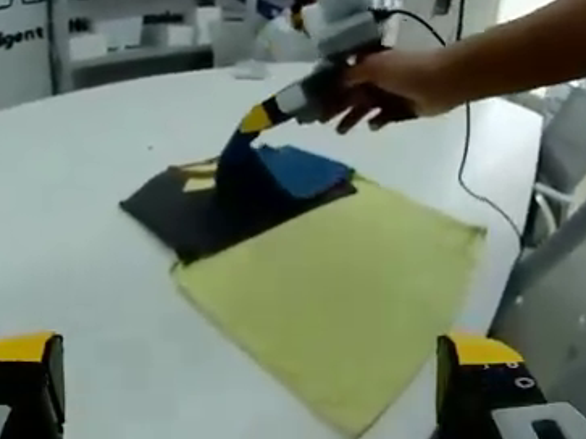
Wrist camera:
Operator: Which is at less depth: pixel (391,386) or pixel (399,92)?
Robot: Pixel (391,386)
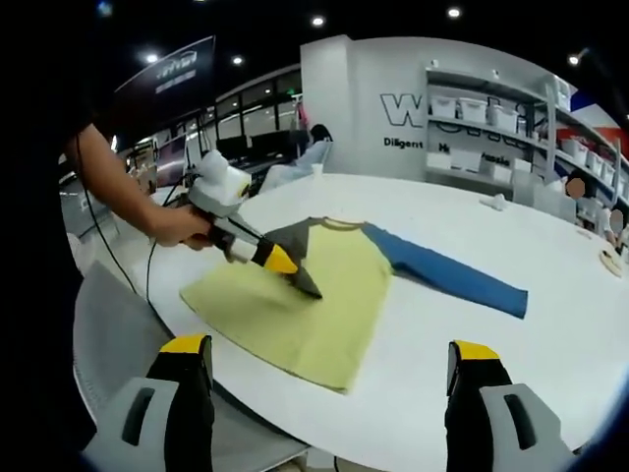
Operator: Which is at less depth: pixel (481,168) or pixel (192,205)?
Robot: Pixel (192,205)
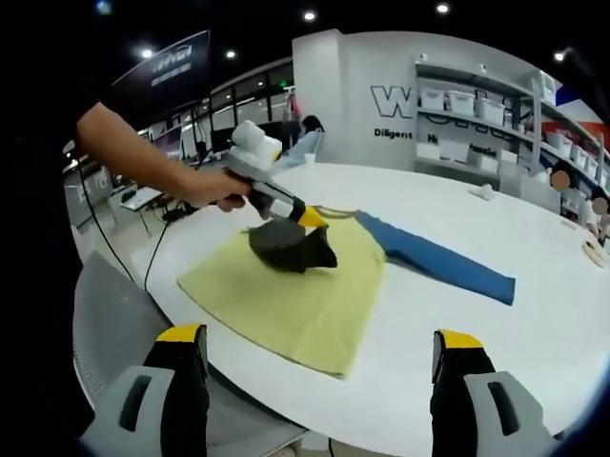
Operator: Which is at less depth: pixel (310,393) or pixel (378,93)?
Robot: Pixel (310,393)
